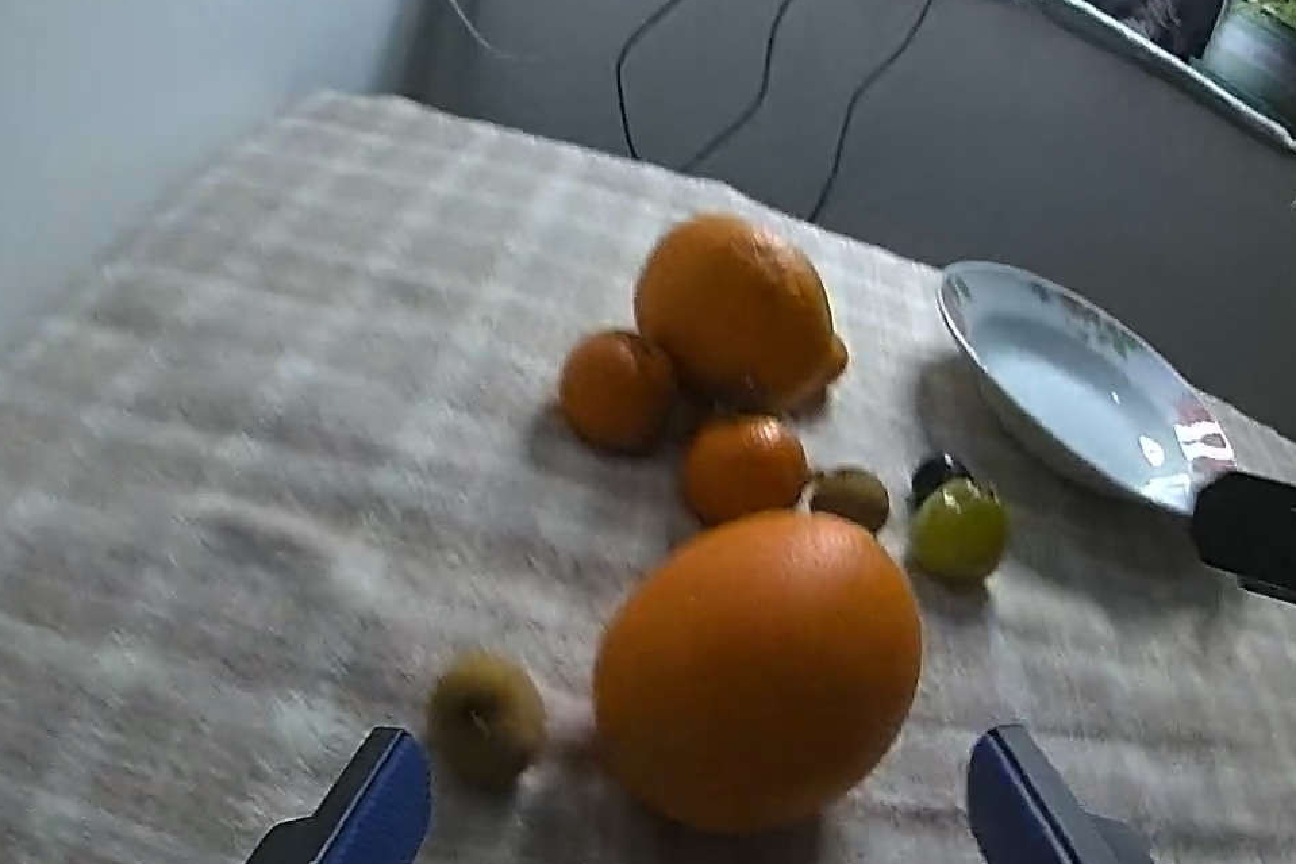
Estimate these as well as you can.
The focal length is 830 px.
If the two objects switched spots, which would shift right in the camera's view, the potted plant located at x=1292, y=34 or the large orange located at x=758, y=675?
The large orange
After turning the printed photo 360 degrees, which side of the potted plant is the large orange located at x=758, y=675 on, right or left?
Left
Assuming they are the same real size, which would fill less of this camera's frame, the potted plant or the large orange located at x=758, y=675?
The potted plant
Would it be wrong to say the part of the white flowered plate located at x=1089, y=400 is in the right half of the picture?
No
